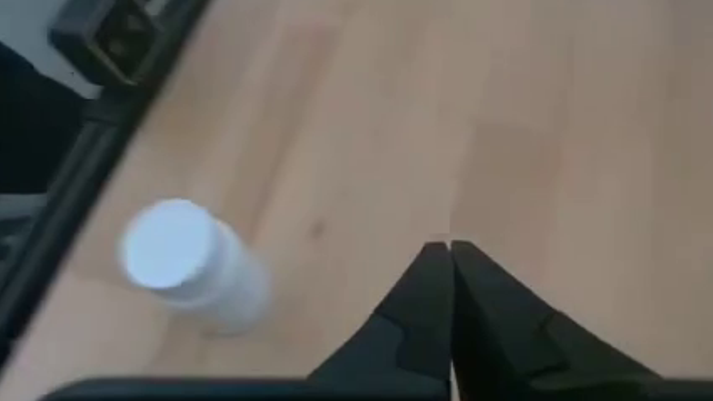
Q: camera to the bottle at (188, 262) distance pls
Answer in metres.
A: Approx. 0.202 m.
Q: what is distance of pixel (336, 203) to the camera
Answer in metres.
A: Approx. 0.284 m.
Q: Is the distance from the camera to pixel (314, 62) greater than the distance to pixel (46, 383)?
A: Yep.
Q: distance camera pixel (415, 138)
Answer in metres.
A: Approx. 0.294 m.
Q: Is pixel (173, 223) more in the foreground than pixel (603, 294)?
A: Yep.
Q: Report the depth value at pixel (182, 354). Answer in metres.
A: Approx. 0.260 m.
